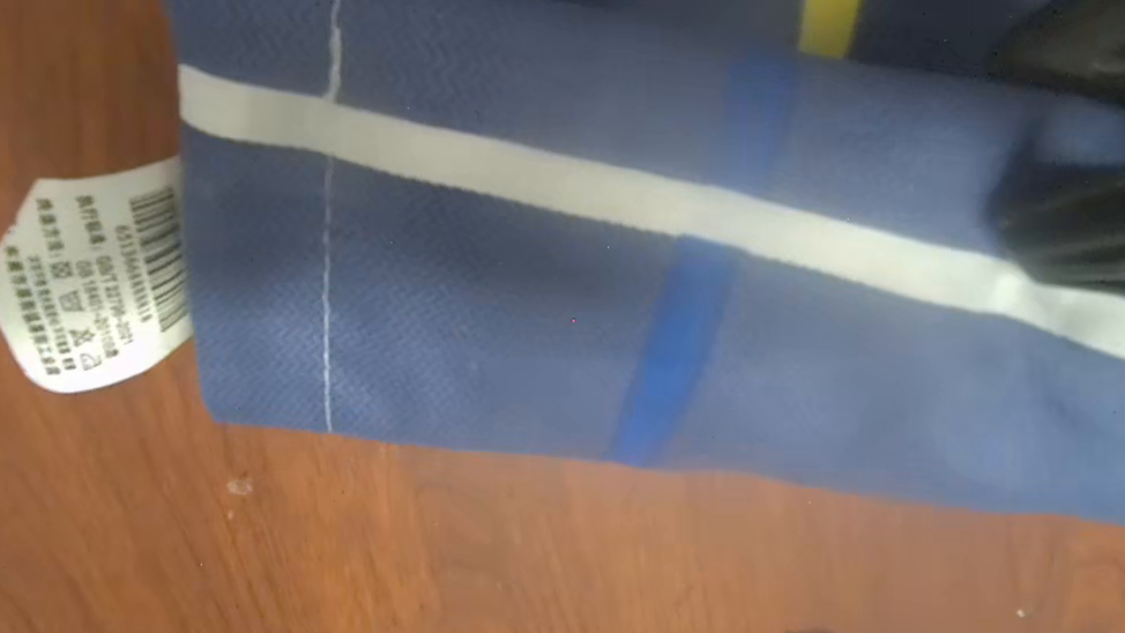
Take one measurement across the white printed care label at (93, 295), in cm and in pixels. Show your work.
Real size ≈ 4.2 cm
Edge pixels: (75, 181), (108, 383)
Size in pixels = √((108 − 75)² + (383 − 181)²) = 205 px
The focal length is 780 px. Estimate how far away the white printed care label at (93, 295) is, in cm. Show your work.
Distance = focal length × real size / size in pixels = 780 × 4.2 / 205 = 16.0 cm
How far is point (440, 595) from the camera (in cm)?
19.8
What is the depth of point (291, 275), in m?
0.127
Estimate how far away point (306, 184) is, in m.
0.124
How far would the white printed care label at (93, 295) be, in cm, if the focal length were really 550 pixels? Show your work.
Distance = focal length × real size / size in pixels = 550 × 4.2 / 205 = 11.3 cm
